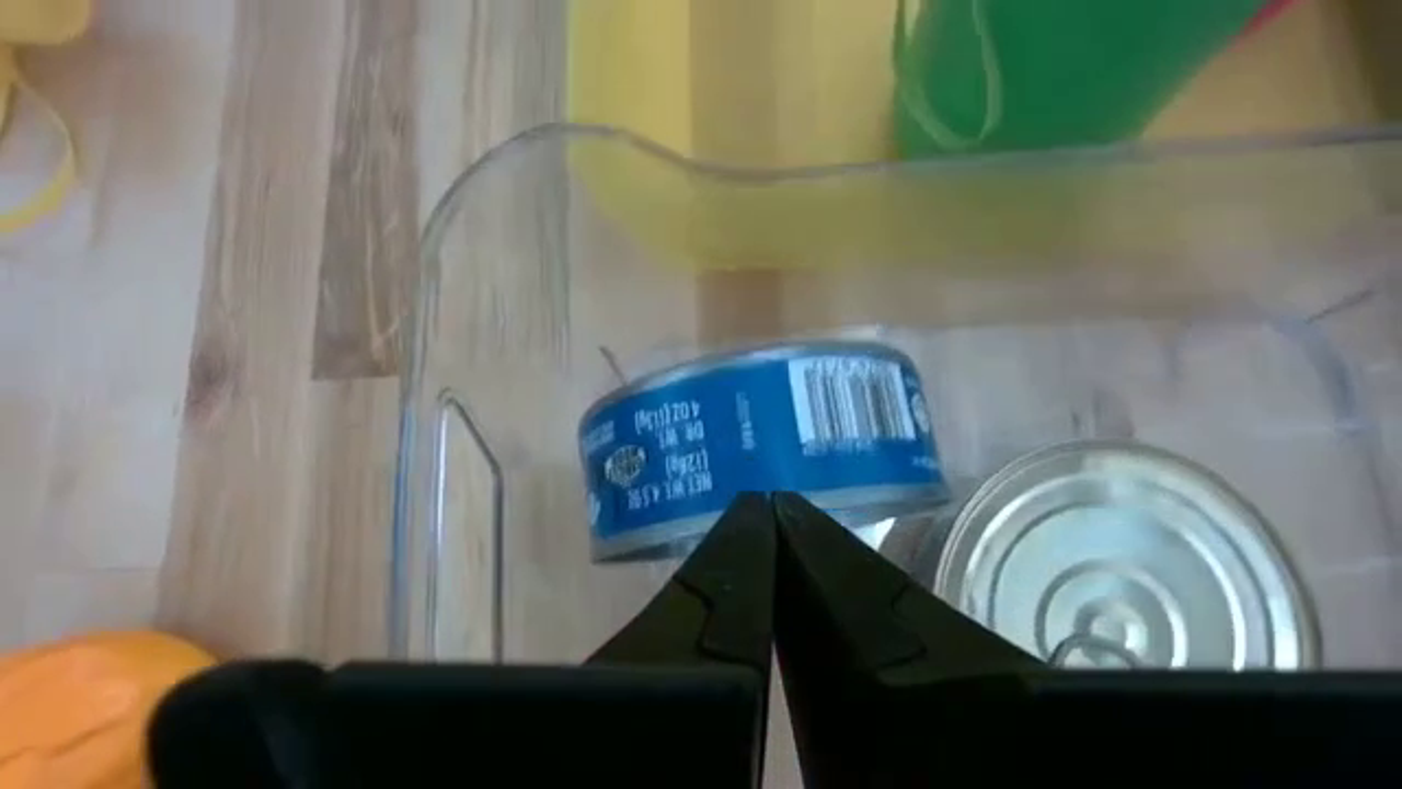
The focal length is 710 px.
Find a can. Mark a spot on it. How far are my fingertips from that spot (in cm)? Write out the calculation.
Where the fingertips would meet: at (770, 519), depth ≈ 10.9 cm
Can: at (796, 417), depth ≈ 13.3 cm
Forward = object depth − fingertip depth = 13.3 − 10.9 = 2.4 cm
Right of the fingertips ≈ 0.7 cm
Down from the fingertips ≈ -1.5 cm
Straight-line distance = √(forward² + right² + down²) = √(2.4² + 0.7² + (-1.5)²) = 2.9 cm
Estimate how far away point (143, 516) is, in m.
0.230
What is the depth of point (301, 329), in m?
0.241
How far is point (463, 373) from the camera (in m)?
0.234
